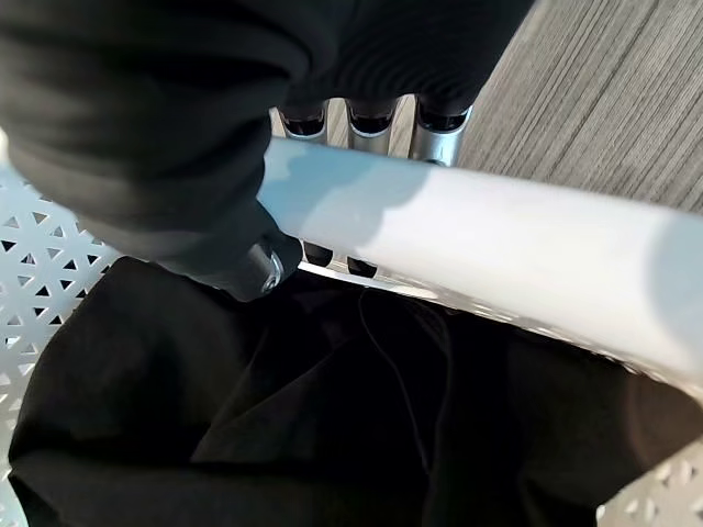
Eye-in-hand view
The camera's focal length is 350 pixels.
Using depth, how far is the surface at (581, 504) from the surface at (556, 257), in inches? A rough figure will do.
roughly 4 inches
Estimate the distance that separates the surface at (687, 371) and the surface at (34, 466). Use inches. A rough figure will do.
roughly 8 inches
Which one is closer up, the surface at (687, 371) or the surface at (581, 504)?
the surface at (687, 371)
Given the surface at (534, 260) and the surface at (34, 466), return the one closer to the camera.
the surface at (534, 260)
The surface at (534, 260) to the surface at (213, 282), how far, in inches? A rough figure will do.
roughly 3 inches
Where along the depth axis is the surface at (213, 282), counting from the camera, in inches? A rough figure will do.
roughly 3 inches
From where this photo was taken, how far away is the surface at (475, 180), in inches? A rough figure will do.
roughly 3 inches
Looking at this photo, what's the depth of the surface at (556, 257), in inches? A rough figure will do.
roughly 3 inches
